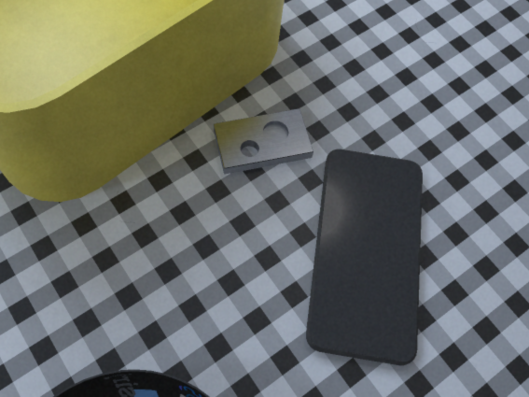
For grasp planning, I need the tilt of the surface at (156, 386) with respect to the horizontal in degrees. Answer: Approximately 68°
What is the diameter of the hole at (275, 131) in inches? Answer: Approximately 0.8 inches
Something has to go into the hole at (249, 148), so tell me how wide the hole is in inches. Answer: Approximately 0.6 inches
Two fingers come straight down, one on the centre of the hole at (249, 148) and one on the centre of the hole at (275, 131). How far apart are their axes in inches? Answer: Approximately 1.0 inches
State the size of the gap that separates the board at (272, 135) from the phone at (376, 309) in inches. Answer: Approximately 0.4 inches
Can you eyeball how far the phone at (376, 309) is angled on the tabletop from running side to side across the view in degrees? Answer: Approximately 82°
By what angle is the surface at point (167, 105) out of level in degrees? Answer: Approximately 90°
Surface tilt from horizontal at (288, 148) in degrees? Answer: Approximately 0°
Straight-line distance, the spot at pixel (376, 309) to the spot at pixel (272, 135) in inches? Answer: Approximately 6.1 inches
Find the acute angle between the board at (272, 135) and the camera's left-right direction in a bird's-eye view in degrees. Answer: Approximately 14°
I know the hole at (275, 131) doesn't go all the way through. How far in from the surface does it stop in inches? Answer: Approximately 0.2 inches
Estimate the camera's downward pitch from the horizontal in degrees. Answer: Approximately 66°
